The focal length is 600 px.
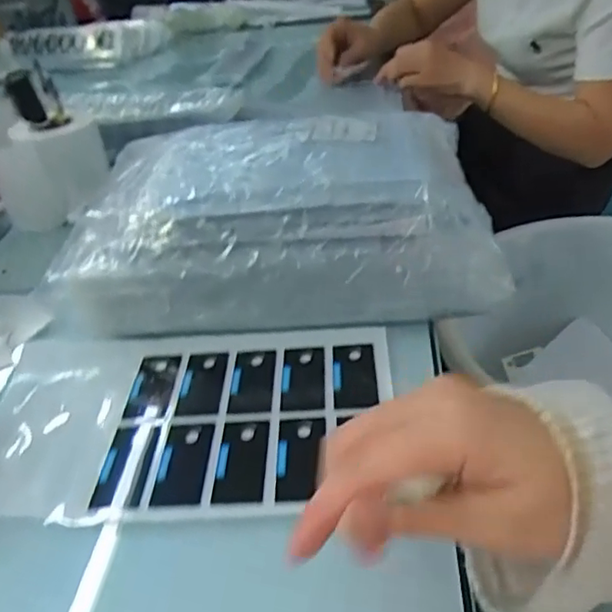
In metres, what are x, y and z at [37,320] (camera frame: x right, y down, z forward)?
(-0.204, 0.011, 0.456)

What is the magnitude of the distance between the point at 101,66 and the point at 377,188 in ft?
3.065

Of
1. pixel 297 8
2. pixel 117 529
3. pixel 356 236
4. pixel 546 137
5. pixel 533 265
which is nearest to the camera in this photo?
pixel 117 529

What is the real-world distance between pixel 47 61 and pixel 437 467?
3.939 ft

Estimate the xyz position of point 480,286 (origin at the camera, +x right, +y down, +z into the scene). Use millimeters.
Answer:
(114, -13, 391)

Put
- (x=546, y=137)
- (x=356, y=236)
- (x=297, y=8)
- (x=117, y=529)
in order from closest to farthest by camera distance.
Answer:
(x=117, y=529)
(x=356, y=236)
(x=546, y=137)
(x=297, y=8)

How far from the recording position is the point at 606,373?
3.238ft

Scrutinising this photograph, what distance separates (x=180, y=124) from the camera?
2.141 ft

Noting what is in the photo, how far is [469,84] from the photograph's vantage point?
832 millimetres

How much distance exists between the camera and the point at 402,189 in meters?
0.385

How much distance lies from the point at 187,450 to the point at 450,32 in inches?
59.31

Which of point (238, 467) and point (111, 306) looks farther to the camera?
point (111, 306)

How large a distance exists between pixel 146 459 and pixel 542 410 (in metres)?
0.219

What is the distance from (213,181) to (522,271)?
2.211ft

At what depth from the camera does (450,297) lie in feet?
1.301

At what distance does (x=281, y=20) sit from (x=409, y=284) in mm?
1178

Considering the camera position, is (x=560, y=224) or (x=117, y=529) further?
(x=560, y=224)

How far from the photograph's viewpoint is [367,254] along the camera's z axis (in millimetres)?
386

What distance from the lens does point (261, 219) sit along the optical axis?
1.271ft

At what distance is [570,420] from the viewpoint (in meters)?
0.219

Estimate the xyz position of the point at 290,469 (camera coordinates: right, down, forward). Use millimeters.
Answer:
(-9, 89, 328)

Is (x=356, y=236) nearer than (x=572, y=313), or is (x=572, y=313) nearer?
(x=356, y=236)

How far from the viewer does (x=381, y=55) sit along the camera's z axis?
3.325 ft
